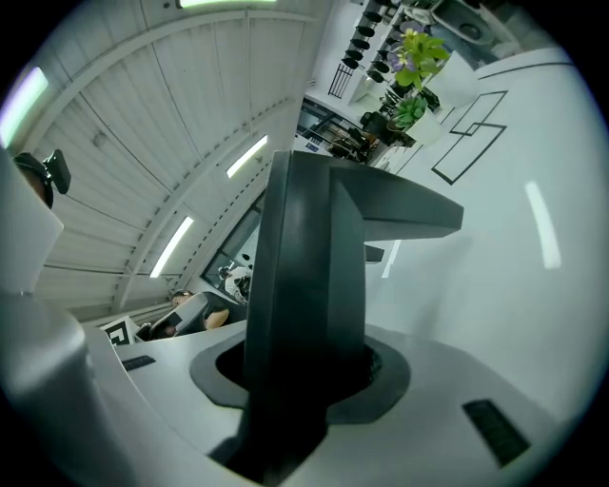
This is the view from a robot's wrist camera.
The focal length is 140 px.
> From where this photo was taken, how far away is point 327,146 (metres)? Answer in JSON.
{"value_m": 4.33}
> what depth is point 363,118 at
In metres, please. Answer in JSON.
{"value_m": 2.16}
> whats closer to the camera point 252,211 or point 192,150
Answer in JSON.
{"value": "point 192,150"}
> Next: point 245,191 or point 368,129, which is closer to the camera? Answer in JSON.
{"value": "point 368,129"}
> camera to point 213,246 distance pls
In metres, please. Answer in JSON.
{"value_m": 3.51}
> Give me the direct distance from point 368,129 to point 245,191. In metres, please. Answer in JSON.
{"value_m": 3.34}
